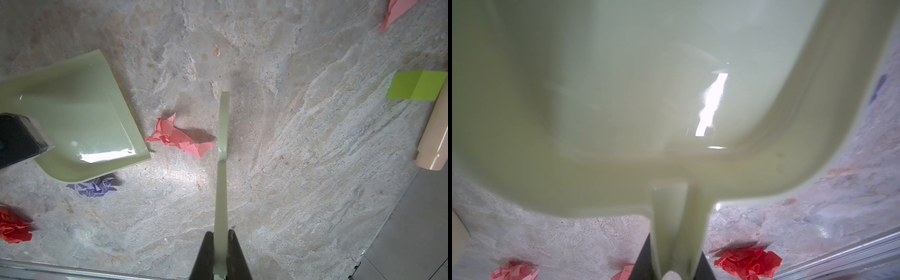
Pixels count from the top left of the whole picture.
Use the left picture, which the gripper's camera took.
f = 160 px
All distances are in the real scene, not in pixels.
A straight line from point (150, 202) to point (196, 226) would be 90mm long.
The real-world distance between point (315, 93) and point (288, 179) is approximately 125mm.
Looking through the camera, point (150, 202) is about 269mm away.
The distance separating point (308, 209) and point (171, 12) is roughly 338mm.
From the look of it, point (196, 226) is 285mm from the camera.
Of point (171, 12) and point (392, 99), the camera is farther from point (392, 99).
